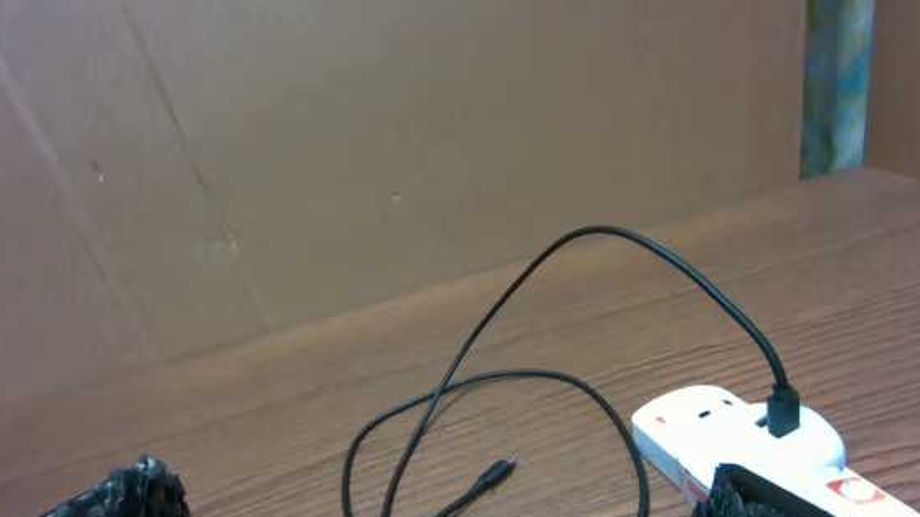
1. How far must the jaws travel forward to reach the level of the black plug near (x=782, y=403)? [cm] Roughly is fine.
~14 cm.
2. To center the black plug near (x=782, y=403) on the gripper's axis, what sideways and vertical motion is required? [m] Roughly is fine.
0.16 m to the right, then 0.09 m down.
